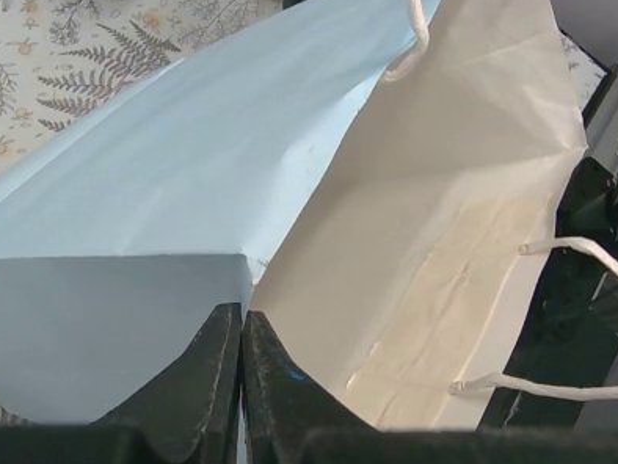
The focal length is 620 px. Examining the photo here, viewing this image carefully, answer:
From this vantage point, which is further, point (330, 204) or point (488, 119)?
point (330, 204)

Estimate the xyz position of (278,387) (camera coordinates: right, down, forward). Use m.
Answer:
(-0.005, 0.024, 0.092)

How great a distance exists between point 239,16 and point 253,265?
463 millimetres

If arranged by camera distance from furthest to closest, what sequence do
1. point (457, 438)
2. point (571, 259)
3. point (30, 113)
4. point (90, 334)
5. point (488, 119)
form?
point (571, 259)
point (30, 113)
point (488, 119)
point (90, 334)
point (457, 438)

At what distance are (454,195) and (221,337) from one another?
0.780 ft

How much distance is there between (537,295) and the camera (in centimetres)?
55.4

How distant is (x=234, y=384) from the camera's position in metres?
0.09

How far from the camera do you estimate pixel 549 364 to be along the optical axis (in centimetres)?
54.1

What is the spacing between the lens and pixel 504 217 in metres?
0.32

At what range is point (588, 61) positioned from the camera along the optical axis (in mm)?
725

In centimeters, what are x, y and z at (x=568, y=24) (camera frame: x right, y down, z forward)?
(30.7, -24.7, 76.9)

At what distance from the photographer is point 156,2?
52.0cm

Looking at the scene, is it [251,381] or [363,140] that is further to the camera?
[363,140]

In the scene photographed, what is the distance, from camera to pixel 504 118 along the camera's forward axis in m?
0.31

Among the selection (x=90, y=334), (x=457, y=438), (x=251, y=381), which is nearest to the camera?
(x=457, y=438)

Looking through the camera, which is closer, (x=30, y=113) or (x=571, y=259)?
(x=30, y=113)

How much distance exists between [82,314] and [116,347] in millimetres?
15

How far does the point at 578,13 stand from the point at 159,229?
0.73m

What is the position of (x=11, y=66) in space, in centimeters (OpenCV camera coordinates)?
(-22.4, -12.5, 44.6)

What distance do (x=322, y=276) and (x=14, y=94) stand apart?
0.28 m

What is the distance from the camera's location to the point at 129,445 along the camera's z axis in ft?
0.11

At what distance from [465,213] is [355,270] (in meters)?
0.06

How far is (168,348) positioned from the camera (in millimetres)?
172
